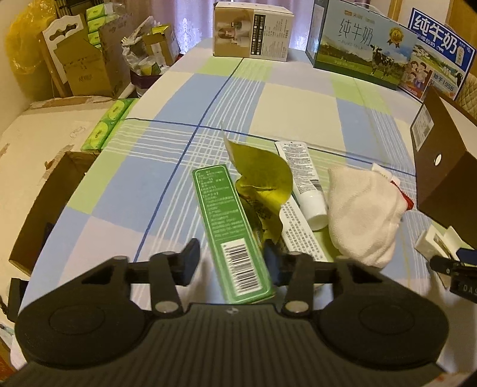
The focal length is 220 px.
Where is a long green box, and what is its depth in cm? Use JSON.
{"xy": [244, 277], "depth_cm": 13.4}
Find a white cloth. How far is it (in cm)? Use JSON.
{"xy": [366, 207], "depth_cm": 17.0}
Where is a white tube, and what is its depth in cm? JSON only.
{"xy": [307, 187], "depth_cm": 22.4}
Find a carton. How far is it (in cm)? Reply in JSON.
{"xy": [247, 30], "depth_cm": 41.6}
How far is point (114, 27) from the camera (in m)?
0.736
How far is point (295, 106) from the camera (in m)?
0.357
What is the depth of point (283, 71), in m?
0.442
